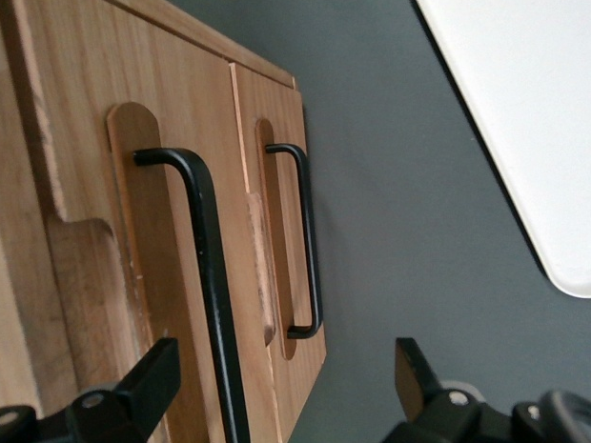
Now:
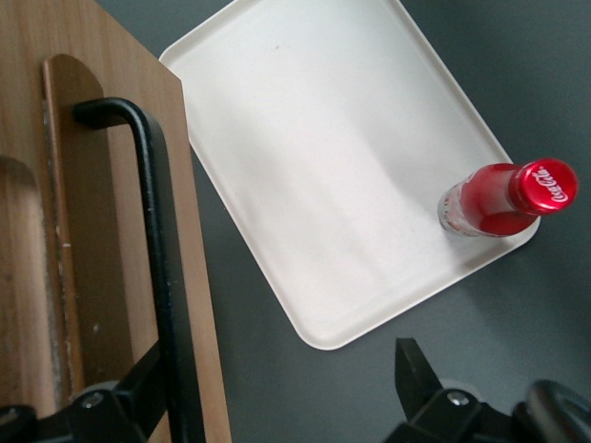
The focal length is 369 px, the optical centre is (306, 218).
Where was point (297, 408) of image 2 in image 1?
[532, 346]
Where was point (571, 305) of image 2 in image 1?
out of view
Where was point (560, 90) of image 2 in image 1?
out of view
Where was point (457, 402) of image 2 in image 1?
on the gripper
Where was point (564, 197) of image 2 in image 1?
out of view
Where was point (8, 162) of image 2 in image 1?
moved
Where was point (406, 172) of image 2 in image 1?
out of view
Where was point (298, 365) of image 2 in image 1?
[541, 307]
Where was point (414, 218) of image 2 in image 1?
out of view
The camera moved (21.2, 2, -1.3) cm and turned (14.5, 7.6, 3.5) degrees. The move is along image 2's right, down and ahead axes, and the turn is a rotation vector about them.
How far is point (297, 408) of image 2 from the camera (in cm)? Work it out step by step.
Same point in image 1: (532, 346)
Lens distortion: small
Corrected for the turn = (532, 346) rotated by (-14.5, -7.6, -3.5) degrees = (502, 434)
Shift in x = 502 - 297 = 205 px
Pixels from centre = 502 - 306 = 196 px
Depth = (focal length * move right - pixels from centre * move ahead) / shift = (369 * 21.2 - 196 * (-1.3)) / 205 = (7822.8 - (-254.8)) / 205 = 8077.6 / 205 = 39.4 cm
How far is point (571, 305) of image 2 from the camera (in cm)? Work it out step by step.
Same point in image 1: out of view, so can't triangulate
Depth: about 34.9 cm
